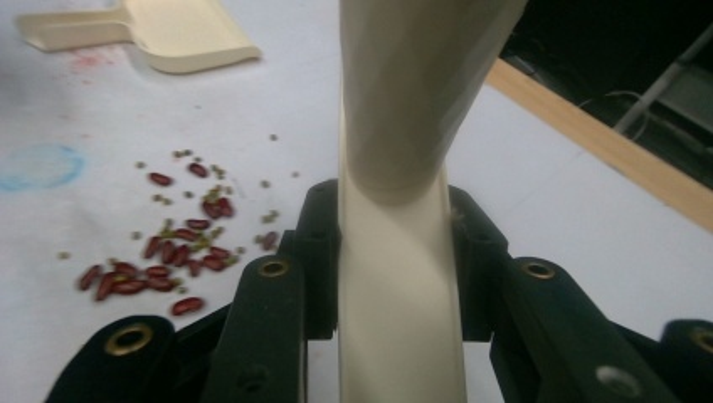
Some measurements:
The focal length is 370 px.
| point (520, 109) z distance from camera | 0.374 meters |
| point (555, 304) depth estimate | 0.062 meters |
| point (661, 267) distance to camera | 0.272 meters |
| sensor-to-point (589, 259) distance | 0.267 meters |
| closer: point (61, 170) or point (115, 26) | point (61, 170) |
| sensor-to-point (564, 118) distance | 0.406 meters |
